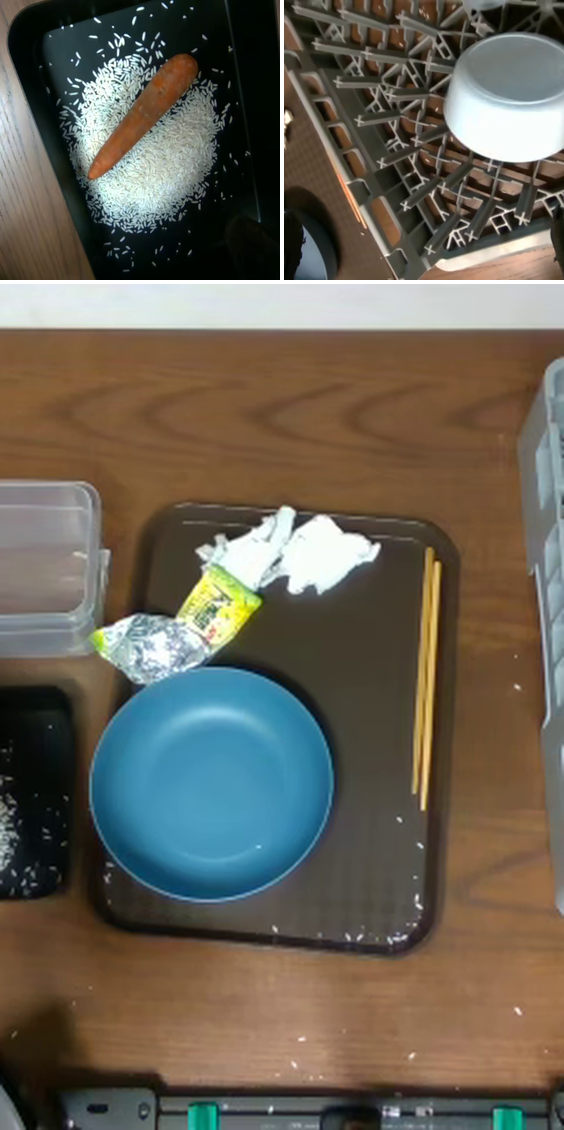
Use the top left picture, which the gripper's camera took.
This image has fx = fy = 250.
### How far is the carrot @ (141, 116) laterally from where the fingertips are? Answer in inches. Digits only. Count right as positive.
1.1

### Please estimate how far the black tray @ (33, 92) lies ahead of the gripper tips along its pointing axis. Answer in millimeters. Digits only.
119

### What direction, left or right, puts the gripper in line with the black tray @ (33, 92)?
left

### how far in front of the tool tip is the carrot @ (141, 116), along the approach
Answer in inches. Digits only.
4.7

